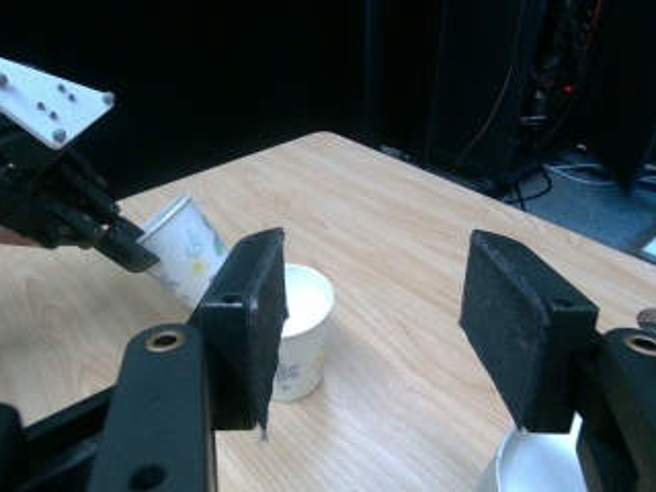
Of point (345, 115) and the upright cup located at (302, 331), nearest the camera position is the upright cup located at (302, 331).
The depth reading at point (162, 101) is 109 centimeters.
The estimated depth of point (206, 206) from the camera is 56 centimeters.
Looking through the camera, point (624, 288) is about 42 centimeters away.
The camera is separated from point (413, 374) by 34 centimeters.
